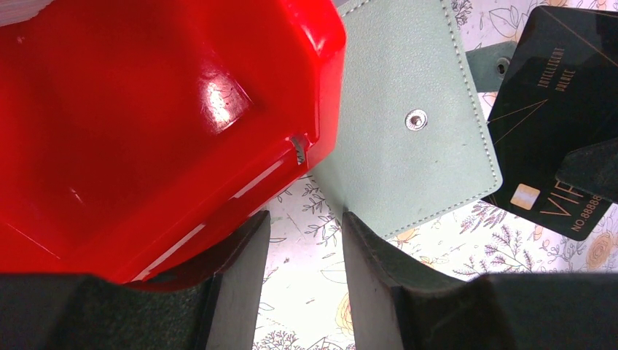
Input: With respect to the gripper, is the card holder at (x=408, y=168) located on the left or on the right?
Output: right
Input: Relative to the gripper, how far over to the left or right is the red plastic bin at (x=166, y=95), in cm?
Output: left: 5.4 centimetres
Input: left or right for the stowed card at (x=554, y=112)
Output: right
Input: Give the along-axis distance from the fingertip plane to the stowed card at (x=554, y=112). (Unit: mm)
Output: 18 millimetres
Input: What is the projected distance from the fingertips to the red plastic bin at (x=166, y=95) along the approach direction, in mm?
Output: 22 millimetres
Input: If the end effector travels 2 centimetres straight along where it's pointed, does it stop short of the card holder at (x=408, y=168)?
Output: no
